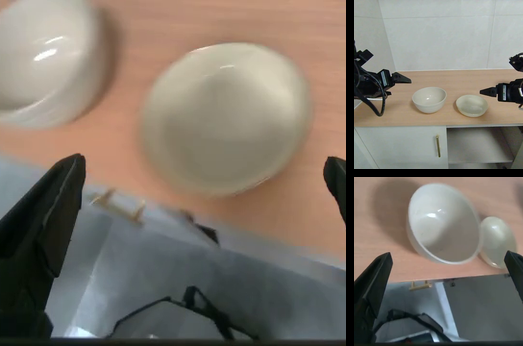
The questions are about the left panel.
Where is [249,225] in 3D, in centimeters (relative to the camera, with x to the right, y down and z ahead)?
(6.3, 4.3, 25.6)

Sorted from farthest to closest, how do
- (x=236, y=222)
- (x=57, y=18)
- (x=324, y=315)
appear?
(x=324, y=315)
(x=57, y=18)
(x=236, y=222)

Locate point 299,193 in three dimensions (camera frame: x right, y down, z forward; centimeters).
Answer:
(10.4, 1.7, 25.4)

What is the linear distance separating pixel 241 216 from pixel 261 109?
0.108 m

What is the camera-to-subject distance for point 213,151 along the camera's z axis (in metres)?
0.295

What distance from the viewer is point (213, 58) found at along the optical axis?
33.5 cm

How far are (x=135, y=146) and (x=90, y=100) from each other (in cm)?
7.4

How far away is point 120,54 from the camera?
0.395m

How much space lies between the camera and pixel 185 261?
103.0 cm

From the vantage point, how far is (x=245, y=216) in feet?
0.852

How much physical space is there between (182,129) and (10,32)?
248mm

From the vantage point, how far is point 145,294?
1045 millimetres

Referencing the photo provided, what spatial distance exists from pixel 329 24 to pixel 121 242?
0.977 meters

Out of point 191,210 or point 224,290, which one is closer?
point 191,210

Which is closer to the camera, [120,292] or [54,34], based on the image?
[54,34]

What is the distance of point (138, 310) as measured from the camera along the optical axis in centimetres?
103.2

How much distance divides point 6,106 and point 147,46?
0.576 feet

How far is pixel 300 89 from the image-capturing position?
281 millimetres

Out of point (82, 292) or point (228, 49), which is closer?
point (228, 49)

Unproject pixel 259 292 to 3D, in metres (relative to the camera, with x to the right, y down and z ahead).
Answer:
(0.253, 0.350, 0.909)

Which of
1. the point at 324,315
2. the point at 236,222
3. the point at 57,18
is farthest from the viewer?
the point at 324,315

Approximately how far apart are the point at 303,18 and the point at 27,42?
321 millimetres

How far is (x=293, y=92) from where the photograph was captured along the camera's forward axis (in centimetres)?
28.5
